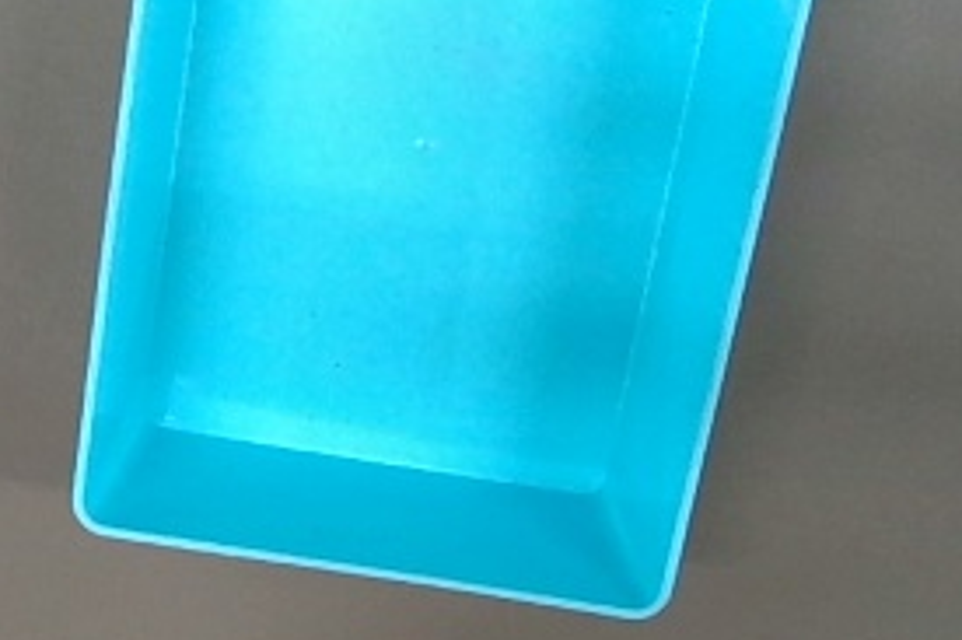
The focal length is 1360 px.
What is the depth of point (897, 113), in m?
0.595
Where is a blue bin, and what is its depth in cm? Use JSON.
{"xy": [138, 208], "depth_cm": 55.6}
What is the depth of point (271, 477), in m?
0.605
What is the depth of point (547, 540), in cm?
59.0
